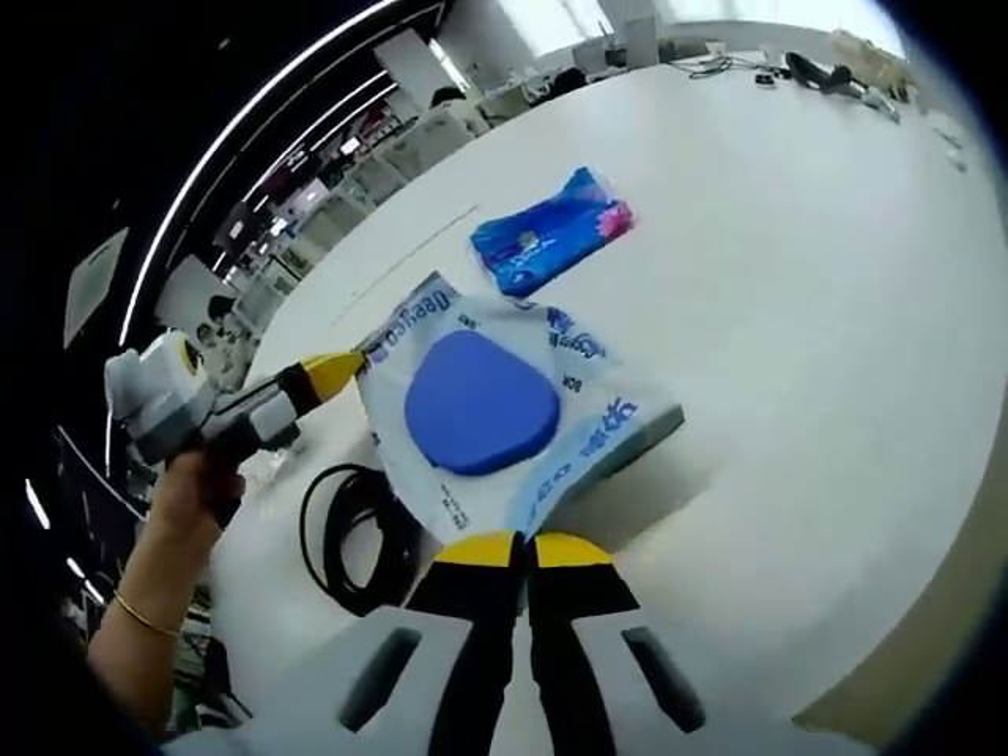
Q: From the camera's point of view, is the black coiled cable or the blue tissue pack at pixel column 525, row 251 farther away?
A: The blue tissue pack
